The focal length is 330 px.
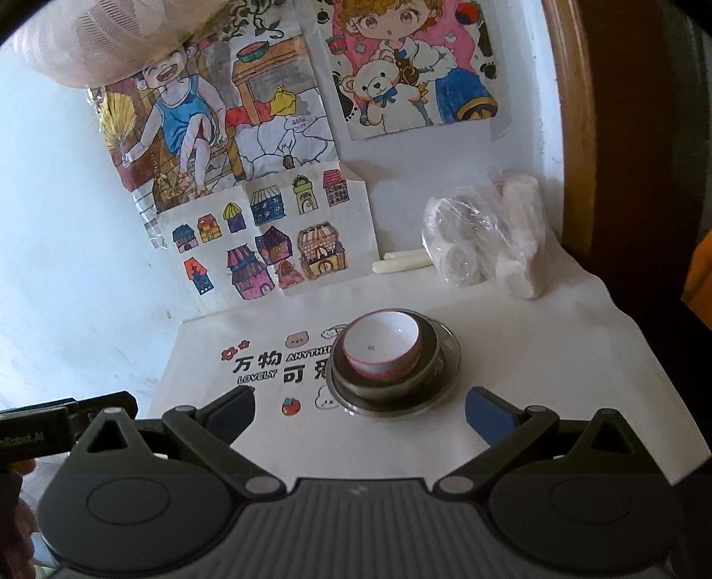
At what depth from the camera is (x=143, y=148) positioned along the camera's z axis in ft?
1.36

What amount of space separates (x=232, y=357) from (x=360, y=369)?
0.27 m

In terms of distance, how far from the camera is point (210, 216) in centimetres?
51.6

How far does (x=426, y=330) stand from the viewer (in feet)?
1.22

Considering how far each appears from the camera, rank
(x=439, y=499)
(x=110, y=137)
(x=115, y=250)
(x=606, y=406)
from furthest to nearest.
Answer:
1. (x=115, y=250)
2. (x=110, y=137)
3. (x=606, y=406)
4. (x=439, y=499)

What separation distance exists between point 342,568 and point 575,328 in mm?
453

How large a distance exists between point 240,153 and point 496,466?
53.8 cm

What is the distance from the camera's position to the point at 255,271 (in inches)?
23.36

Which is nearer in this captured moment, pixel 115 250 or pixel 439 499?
pixel 439 499

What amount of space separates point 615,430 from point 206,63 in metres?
0.59

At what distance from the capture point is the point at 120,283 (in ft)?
1.87

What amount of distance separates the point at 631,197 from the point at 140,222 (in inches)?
34.60

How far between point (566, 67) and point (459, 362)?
0.47m

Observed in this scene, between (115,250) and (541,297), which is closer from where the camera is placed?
(541,297)

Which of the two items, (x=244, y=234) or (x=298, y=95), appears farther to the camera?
(x=244, y=234)

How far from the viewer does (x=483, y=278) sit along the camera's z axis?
0.50 m

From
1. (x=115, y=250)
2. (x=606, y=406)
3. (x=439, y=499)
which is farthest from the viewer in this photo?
(x=115, y=250)

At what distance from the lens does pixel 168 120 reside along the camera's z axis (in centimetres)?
40.1

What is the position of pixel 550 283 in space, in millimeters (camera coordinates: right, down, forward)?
(300, -42, 455)

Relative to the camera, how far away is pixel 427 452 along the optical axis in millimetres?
319

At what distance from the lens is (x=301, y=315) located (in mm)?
564

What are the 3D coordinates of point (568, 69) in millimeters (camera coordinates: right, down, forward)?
(309, -359, 314)

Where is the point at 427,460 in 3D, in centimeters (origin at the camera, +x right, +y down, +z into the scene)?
(7.0, 15.6, 31.2)
